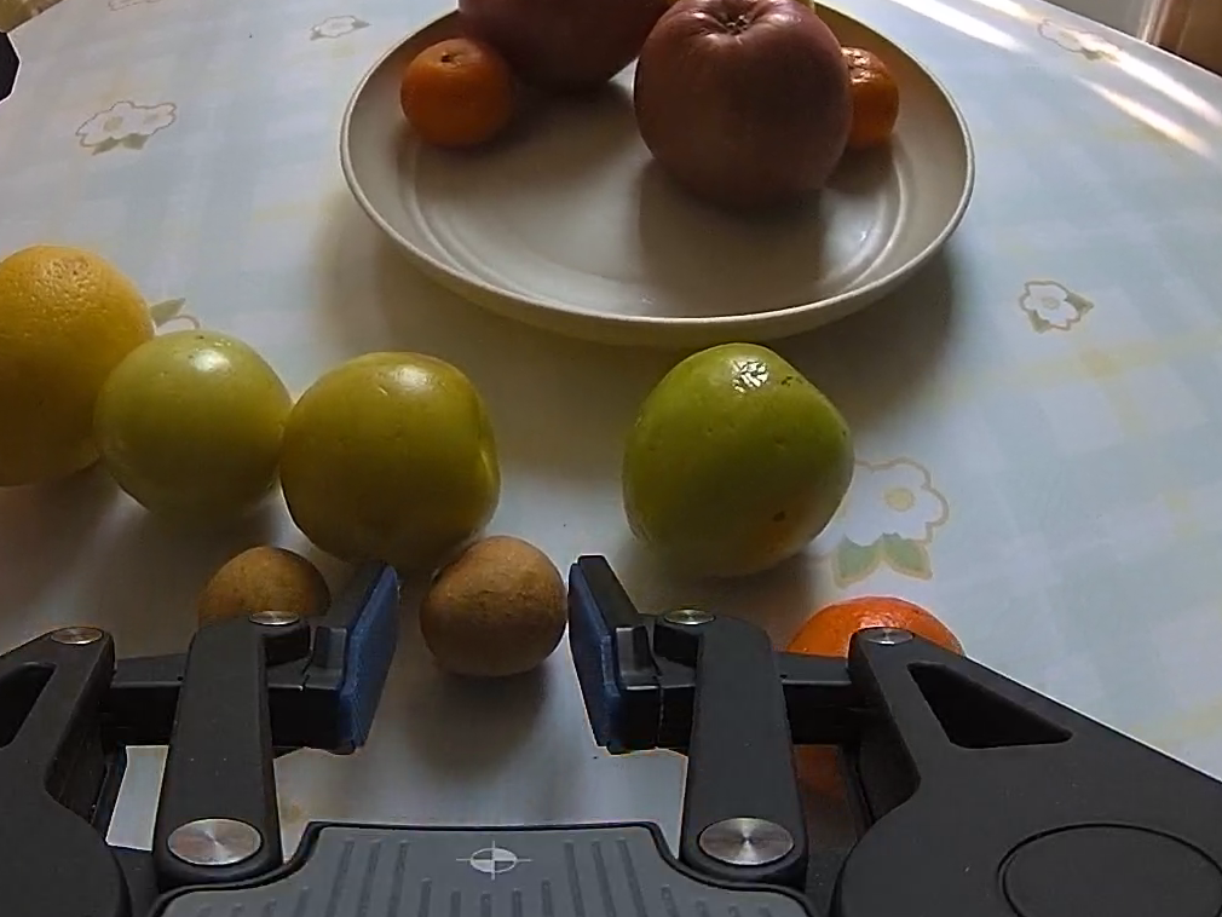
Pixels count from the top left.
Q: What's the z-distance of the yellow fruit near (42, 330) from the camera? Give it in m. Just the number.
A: 0.195
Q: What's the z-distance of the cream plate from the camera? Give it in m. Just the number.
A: 0.267
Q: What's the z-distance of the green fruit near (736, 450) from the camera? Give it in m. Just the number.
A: 0.166
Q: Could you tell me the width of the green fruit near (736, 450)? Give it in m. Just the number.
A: 0.044
